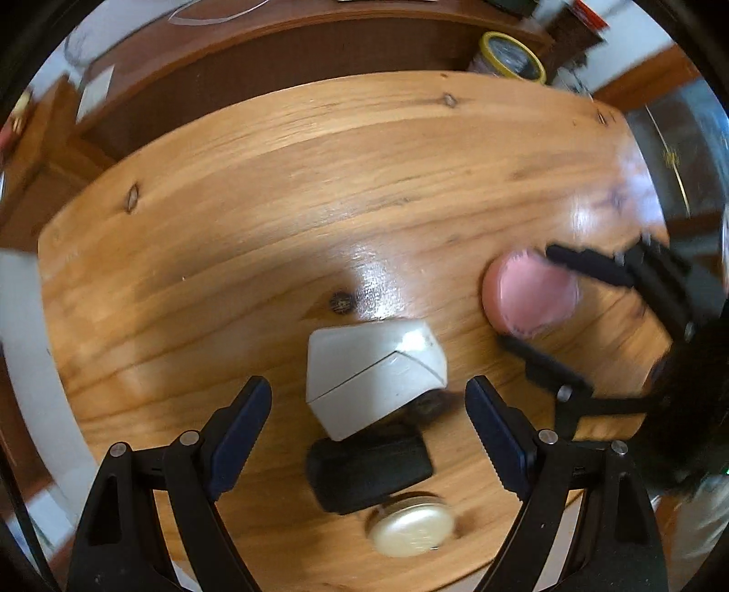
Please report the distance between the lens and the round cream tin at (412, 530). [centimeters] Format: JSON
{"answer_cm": 12.0}
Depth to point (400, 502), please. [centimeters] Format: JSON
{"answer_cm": 13.0}
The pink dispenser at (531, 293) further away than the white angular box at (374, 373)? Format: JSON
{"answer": true}
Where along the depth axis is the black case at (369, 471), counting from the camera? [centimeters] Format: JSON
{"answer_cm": 10.7}
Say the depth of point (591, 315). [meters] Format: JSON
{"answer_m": 0.159}
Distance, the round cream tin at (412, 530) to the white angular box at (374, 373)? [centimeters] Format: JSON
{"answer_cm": 10.5}
